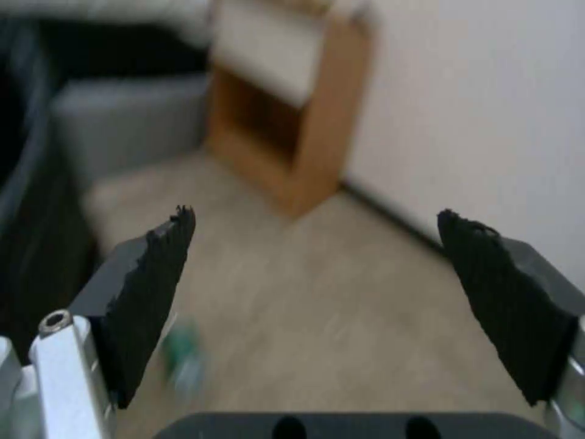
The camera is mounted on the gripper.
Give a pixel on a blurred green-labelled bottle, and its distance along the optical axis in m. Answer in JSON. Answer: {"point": [181, 352], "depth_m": 0.50}
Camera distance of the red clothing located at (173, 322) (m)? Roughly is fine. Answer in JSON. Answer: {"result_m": null}
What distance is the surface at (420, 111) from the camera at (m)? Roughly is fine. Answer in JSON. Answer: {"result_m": 0.92}
